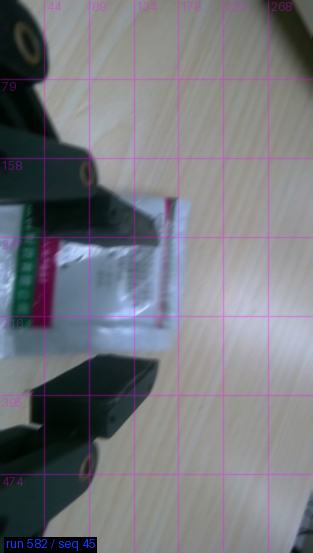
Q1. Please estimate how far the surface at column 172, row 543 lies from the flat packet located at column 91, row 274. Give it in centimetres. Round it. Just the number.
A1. 20

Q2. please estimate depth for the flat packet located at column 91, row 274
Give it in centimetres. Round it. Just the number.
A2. 12

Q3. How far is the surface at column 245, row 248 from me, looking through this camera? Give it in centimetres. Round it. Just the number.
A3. 18

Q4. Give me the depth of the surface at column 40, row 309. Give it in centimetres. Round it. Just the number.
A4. 11

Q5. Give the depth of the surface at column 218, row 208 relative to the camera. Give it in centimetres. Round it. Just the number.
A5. 16

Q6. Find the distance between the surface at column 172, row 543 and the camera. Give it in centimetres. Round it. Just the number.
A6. 19

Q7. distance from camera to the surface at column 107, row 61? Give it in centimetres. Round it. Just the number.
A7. 11

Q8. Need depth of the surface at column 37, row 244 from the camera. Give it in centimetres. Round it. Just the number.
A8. 11

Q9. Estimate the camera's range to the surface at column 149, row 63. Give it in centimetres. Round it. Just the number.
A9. 12

